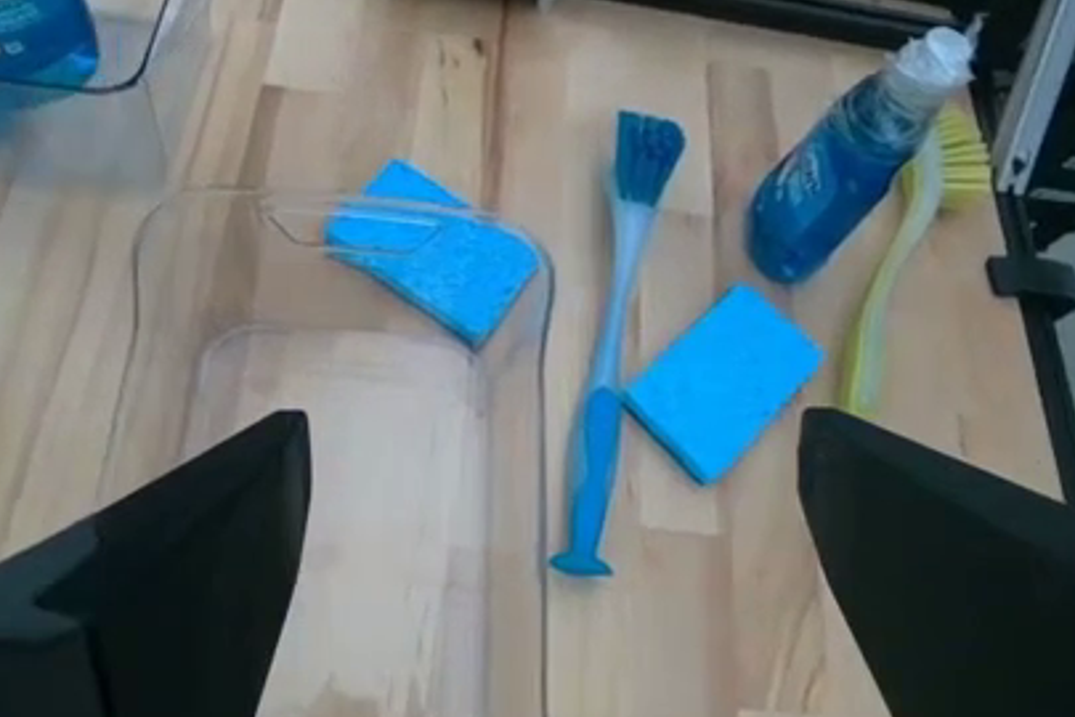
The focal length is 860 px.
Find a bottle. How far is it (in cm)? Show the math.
Position in the image: (824, 189)
Endpoints: (824, 118), (891, 179)
Apparent span = √((891 − 824)² + (179 − 118)²) = 91 px
Actual span ≈ 4.6 cm
Distance = focal length × actual span / apparent span = 860 × 4.6 / 91 = 43.5 cm
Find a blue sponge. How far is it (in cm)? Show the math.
Position in the image: (739, 362)
Endpoints: (680, 337), (767, 423)
Apparent span = √((767 − 680)² + (423 − 337)²) = 122 px
Actual span ≈ 6.3 cm
Distance = focal length × actual span / apparent span = 860 × 6.3 / 122 = 44.4 cm
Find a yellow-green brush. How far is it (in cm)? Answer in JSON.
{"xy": [946, 173], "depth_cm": 52.7}
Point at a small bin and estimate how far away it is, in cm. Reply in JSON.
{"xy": [404, 691], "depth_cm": 37.6}
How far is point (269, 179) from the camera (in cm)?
48.1
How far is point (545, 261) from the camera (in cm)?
48.1
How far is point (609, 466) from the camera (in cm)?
42.0
